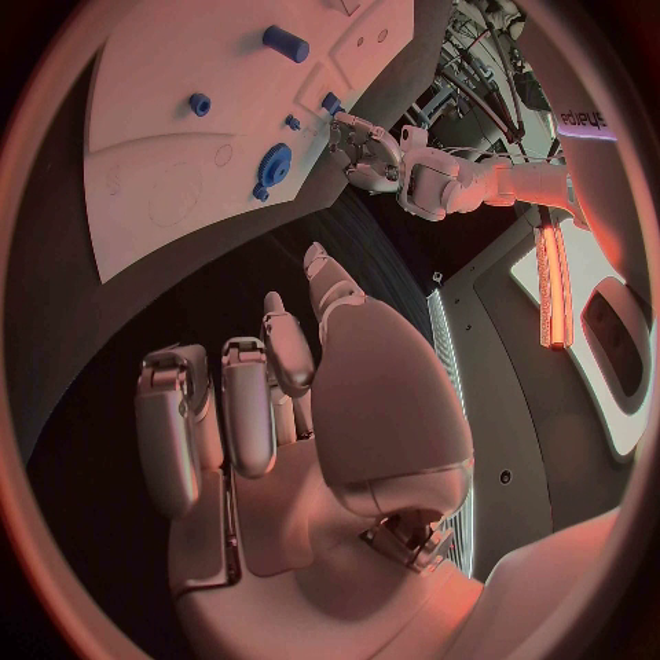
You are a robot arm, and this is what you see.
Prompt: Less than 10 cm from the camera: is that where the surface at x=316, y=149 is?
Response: No.

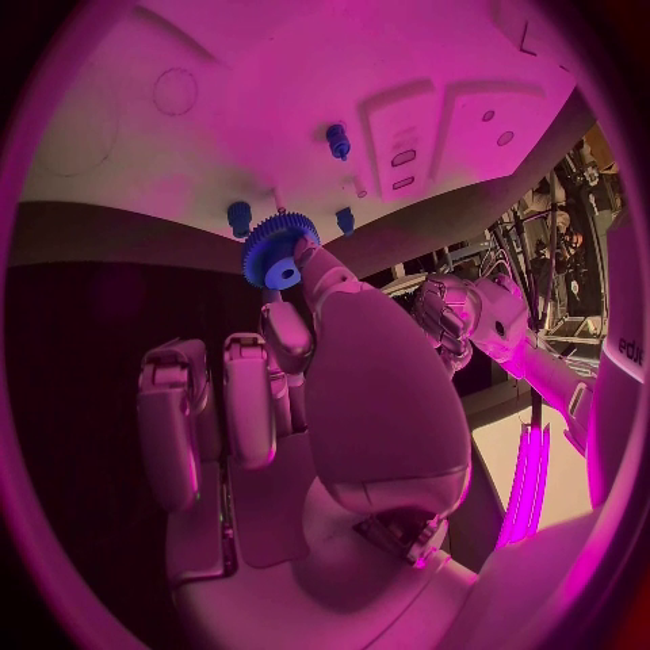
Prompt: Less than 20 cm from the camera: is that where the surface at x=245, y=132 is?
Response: Yes.

